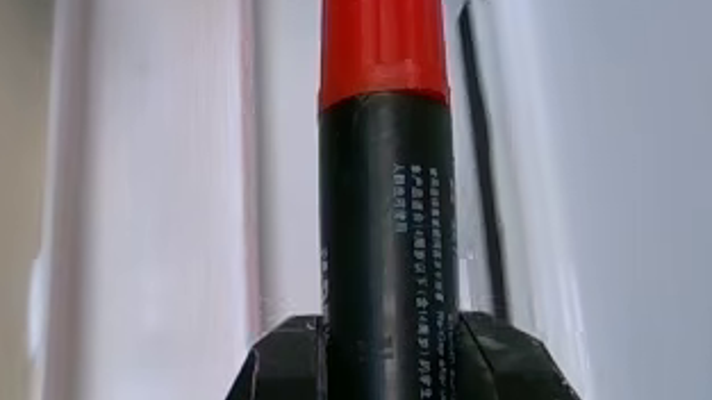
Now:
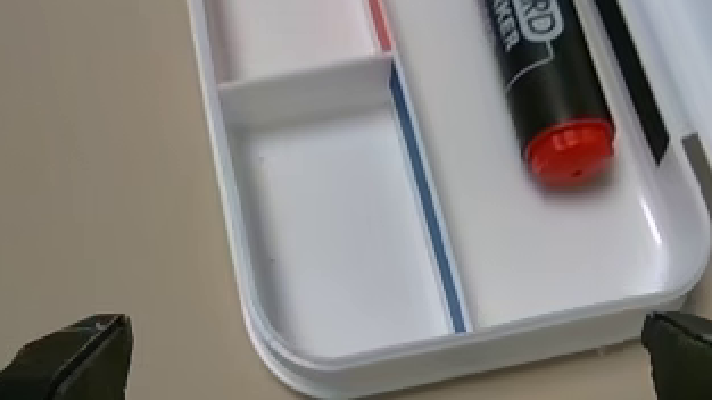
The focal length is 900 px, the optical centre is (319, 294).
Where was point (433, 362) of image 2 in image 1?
out of view
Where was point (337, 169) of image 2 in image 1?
out of view
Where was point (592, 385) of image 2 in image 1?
out of view
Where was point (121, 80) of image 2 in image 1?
out of view
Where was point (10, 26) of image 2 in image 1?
out of view
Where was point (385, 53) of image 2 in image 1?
out of view
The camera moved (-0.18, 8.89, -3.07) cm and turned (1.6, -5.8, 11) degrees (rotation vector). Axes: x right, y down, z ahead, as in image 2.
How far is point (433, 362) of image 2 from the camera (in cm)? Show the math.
Same point in image 1: out of view, so can't triangulate
Depth ≈ 16.4 cm
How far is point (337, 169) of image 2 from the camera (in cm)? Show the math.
Same point in image 1: out of view, so can't triangulate
Depth ≈ 18.3 cm
